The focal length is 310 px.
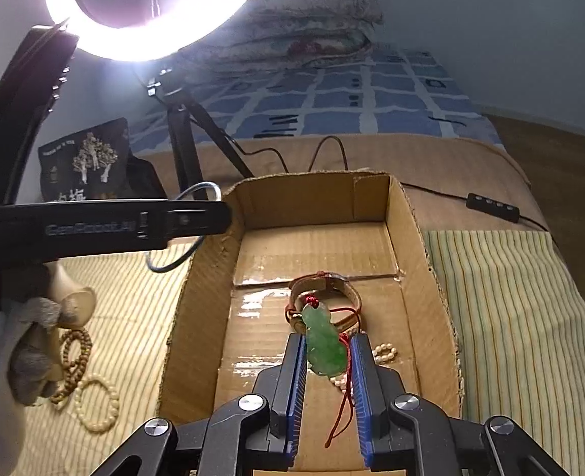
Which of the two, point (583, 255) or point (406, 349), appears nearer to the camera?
point (406, 349)

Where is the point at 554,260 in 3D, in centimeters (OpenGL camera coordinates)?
(27.8, -1.8, -24.6)

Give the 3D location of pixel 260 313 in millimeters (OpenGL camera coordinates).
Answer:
(-28, -65, -264)

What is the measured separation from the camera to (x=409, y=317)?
23.2 cm

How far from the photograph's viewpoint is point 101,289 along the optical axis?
0.325 metres

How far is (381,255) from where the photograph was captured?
11.28 inches

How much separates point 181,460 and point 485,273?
28.4 centimetres

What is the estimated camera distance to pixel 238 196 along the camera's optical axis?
31.6 cm

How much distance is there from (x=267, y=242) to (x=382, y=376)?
0.790 ft

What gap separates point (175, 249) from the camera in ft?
1.137

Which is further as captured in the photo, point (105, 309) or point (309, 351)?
point (105, 309)

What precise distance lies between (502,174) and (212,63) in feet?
3.310

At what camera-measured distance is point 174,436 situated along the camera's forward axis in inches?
2.58

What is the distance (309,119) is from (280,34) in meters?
0.536

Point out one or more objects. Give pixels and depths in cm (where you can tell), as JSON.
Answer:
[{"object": "white bead string", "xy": [388, 350]}, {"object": "pale bead bracelet", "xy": [99, 405]}, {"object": "striped mat", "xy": [512, 311], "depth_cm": 21.6}, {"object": "green jade pendant", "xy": [322, 341], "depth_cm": 12.0}]

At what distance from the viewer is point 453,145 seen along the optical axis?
0.448m

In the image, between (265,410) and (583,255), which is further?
(583,255)

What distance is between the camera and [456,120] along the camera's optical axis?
1.793 feet
